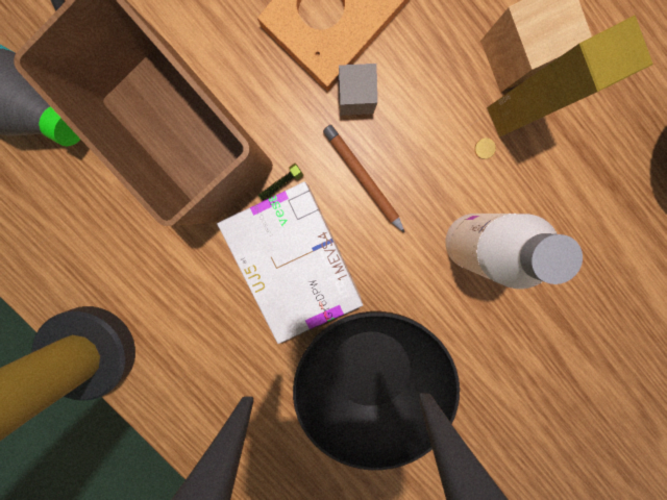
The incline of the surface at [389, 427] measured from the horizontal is 47°.
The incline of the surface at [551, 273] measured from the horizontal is 0°.
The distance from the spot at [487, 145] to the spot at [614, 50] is 12.1 centimetres.
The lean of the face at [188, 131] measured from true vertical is 90°.
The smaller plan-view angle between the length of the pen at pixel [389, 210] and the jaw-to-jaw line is 53°.
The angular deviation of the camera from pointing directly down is 7°.
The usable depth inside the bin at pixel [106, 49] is 8.1 centimetres.
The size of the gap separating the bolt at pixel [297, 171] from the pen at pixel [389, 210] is 3.7 centimetres.
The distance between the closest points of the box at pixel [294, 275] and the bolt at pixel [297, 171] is 0.5 centimetres.
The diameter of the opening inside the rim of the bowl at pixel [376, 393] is 13.7 centimetres.
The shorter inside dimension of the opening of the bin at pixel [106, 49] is 7.8 centimetres.
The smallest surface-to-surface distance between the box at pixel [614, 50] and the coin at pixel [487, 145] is 0.7 centimetres.
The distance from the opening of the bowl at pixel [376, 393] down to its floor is 4.4 centimetres.
